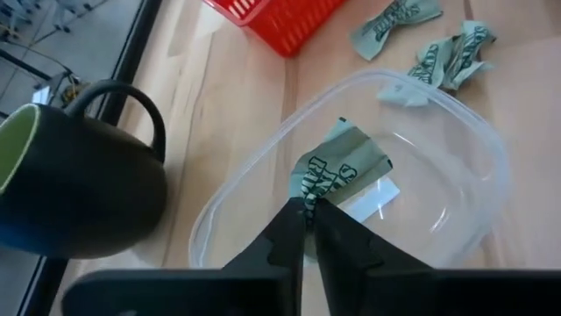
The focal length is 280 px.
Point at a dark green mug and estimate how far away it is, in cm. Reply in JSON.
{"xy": [84, 188], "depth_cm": 17.6}
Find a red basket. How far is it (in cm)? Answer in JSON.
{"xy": [285, 21], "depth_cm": 21.0}
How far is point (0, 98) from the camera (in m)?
3.15
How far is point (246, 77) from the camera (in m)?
0.26
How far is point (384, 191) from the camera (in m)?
0.16
